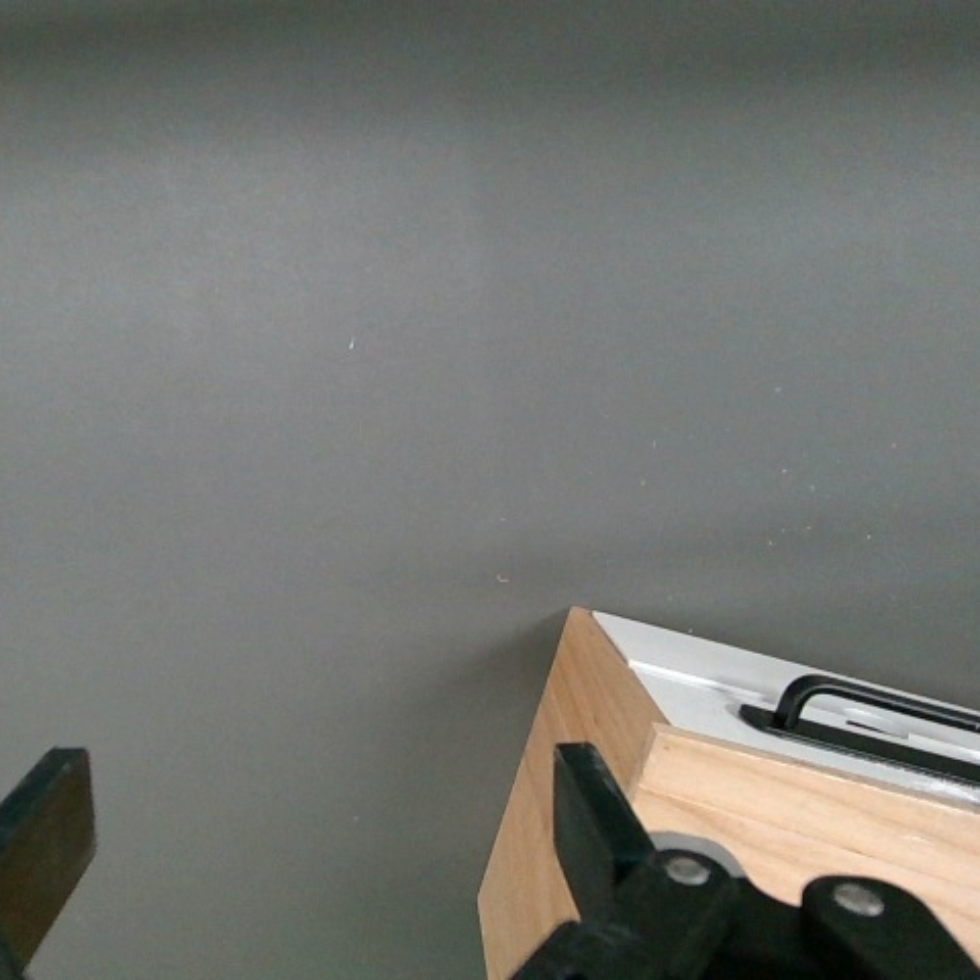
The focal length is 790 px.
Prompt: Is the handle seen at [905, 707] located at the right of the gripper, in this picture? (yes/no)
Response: yes

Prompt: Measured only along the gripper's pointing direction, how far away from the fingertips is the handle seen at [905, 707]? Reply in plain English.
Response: The forward offset of the handle seen at [905, 707] from the gripper's fingertips along the gripper's pointing direction is 26.5 centimeters.

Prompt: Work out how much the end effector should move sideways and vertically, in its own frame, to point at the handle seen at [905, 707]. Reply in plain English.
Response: Aligning the claw with the handle seen at [905, 707] in the gripper's own frame takes 30.3 centimeters to the right and 7.7 centimeters down.

